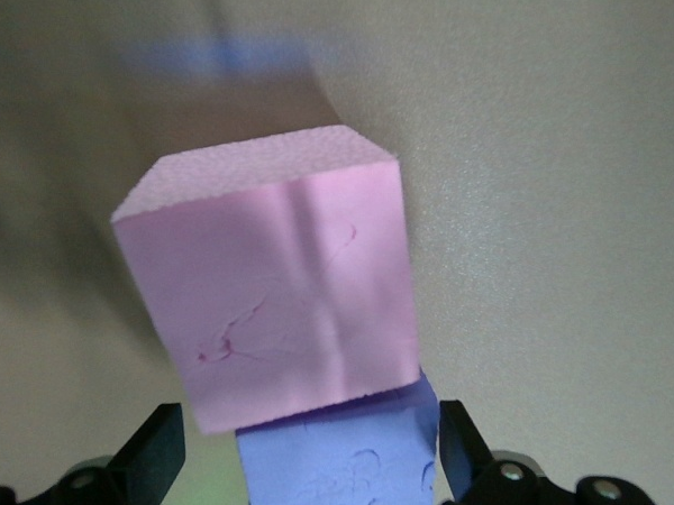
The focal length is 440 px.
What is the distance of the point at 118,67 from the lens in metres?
0.137

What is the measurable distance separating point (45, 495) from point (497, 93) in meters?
0.172

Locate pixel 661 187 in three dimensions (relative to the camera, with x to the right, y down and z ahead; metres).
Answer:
(0.123, -0.025, 0.162)

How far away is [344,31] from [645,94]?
10.6cm

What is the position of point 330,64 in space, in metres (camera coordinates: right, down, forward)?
(-0.002, -0.061, 0.139)

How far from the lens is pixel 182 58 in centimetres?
13.7

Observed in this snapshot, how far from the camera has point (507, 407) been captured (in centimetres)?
20.7

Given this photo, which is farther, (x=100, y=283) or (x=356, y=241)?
(x=100, y=283)

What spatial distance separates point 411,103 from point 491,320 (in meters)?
0.097

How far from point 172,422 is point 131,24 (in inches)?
4.94

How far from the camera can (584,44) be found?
140mm

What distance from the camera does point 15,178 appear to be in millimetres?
149

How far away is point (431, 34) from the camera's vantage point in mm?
137

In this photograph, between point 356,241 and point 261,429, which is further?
point 261,429

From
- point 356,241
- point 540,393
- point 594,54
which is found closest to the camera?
point 356,241

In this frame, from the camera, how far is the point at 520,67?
0.142 meters

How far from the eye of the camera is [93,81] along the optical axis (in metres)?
0.138

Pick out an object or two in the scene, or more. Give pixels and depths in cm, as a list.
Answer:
- purple block (344, 467): 13.0 cm
- pink block (273, 292): 10.1 cm
